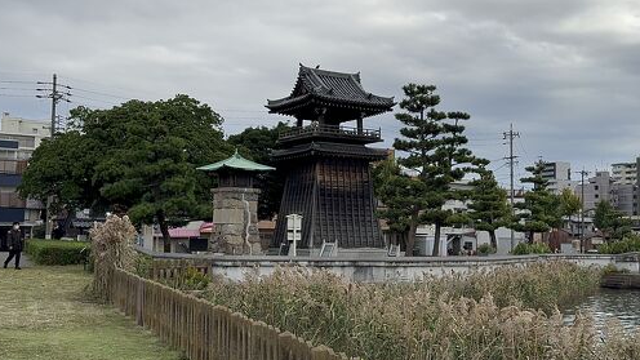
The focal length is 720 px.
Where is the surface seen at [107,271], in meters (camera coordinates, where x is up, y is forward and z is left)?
(-2.30, 18.52, 5.33)

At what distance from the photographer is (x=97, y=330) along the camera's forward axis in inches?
519

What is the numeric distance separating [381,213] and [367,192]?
5.24 m

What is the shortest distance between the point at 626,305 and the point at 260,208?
22330 mm

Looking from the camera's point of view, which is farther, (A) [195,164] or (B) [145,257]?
(A) [195,164]

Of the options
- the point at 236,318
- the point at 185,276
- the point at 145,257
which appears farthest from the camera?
the point at 145,257

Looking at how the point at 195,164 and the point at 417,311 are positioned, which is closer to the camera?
the point at 417,311

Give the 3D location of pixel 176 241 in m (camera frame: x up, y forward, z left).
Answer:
(-5.36, 63.54, 12.45)

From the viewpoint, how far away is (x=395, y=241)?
58.7 metres

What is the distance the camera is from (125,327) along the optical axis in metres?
13.8

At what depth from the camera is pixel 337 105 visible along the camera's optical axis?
122 ft

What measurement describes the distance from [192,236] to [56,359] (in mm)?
52545

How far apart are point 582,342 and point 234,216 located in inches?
974

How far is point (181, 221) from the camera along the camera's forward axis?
39.4 meters

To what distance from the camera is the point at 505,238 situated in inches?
2680

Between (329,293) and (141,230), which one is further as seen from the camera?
(141,230)

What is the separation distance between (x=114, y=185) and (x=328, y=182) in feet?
34.3

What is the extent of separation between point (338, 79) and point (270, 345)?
112 feet

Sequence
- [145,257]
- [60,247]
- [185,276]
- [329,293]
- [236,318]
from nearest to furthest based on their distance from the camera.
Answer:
[236,318] → [329,293] → [185,276] → [145,257] → [60,247]

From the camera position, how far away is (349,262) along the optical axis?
84.8 ft

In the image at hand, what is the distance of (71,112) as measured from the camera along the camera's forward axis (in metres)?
41.7

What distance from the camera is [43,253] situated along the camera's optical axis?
31.7 meters

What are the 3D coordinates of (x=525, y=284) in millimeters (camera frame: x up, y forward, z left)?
(-3439, 23495, -6765)
